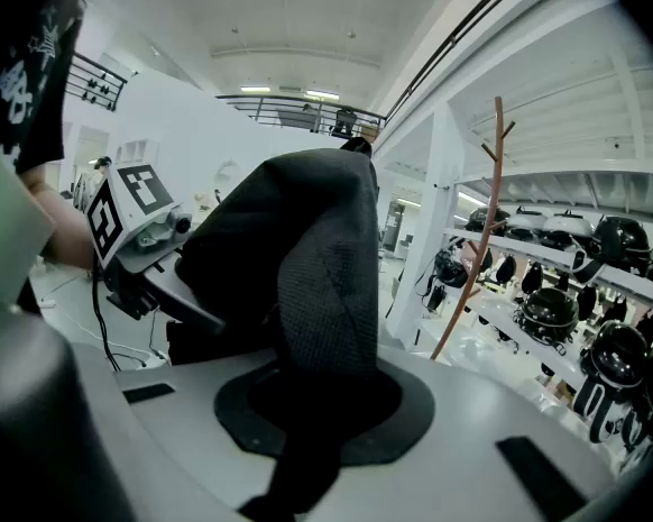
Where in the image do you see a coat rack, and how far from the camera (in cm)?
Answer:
column 487, row 230, 52 cm
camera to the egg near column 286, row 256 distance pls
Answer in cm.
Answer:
I don't see any egg in this image.
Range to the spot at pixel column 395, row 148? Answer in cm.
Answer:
260 cm
